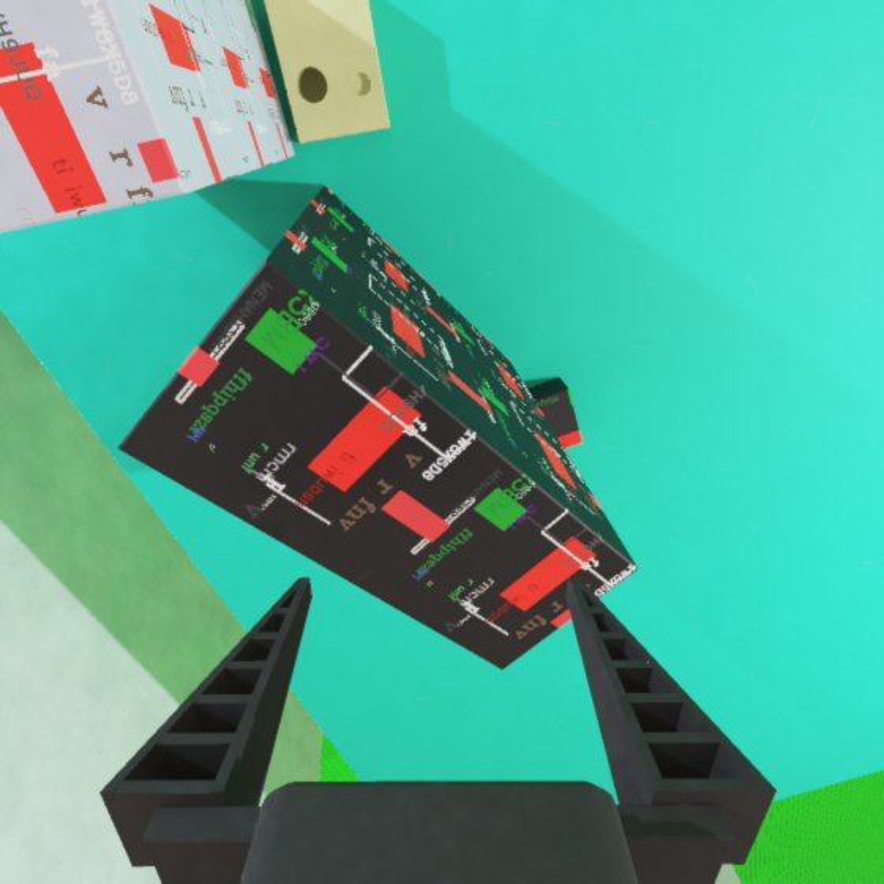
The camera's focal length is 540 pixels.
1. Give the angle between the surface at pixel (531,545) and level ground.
0°.
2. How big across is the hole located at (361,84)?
0.4 in.
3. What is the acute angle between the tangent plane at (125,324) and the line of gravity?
90°.
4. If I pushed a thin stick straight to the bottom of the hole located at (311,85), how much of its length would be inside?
0.9 in.
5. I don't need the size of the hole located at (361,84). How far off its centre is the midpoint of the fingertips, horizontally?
5.6 in.
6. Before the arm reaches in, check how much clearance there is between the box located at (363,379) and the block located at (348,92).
1.0 in.
